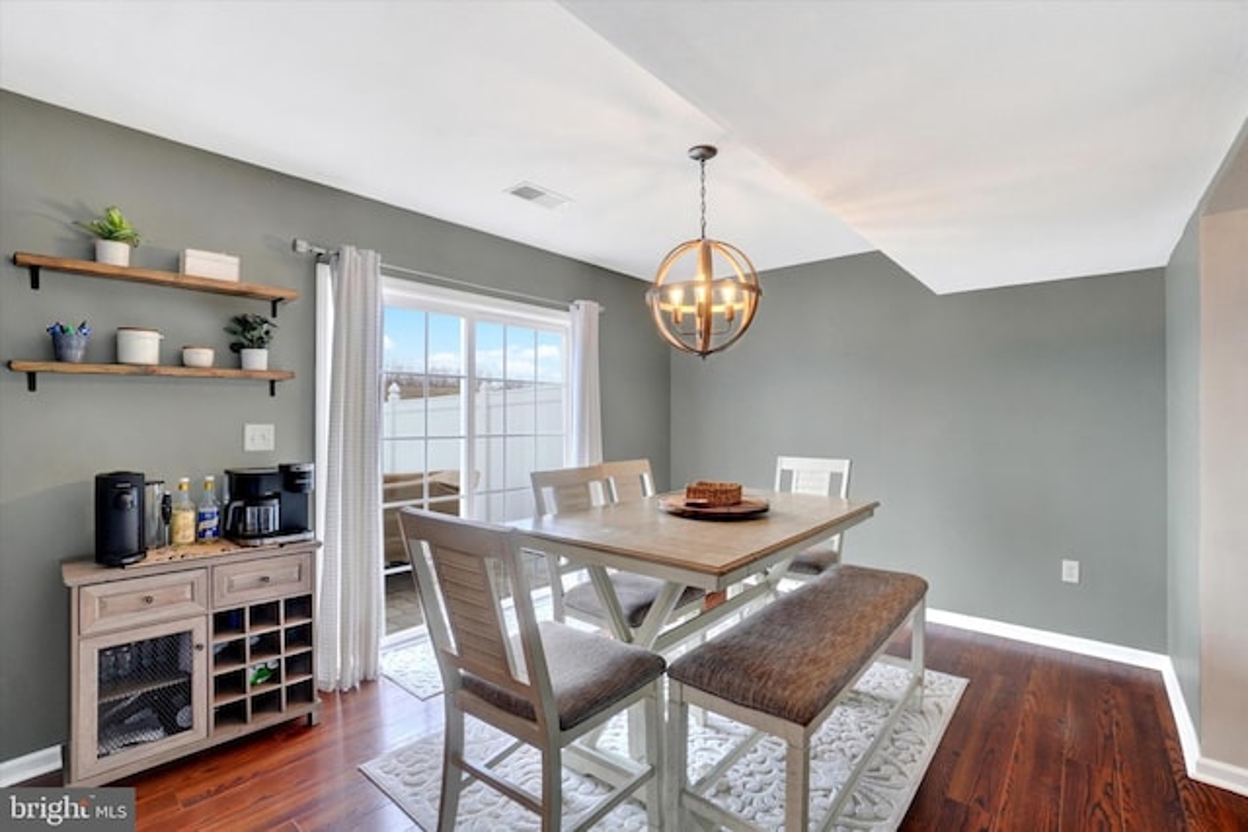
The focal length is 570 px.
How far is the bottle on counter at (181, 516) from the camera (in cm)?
225.8
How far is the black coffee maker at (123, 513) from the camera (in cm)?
199.3
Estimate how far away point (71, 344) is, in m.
2.047
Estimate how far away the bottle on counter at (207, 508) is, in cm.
233.2
